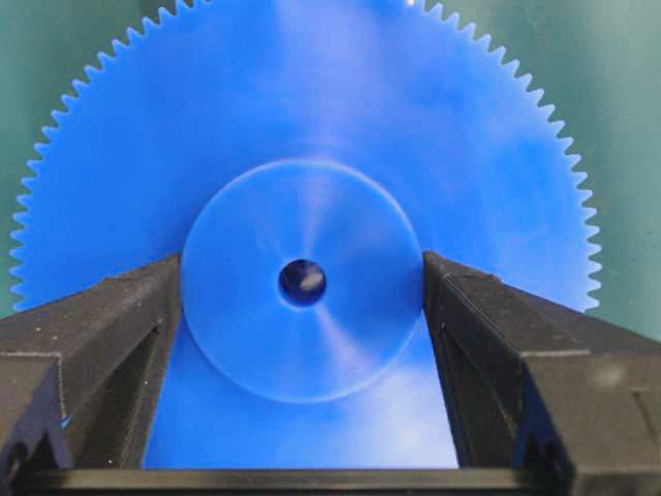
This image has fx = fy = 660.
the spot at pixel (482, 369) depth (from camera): 4.6 inches
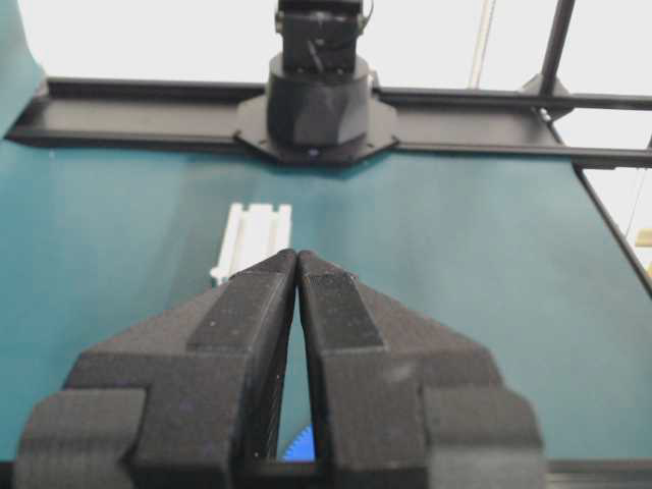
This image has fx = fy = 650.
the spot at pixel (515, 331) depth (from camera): 19.8 inches
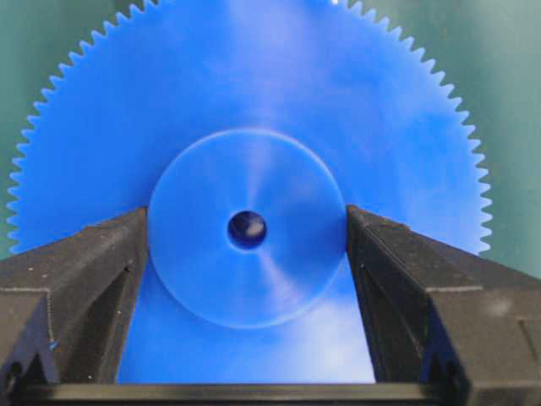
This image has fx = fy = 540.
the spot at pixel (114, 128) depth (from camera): 6.6 inches
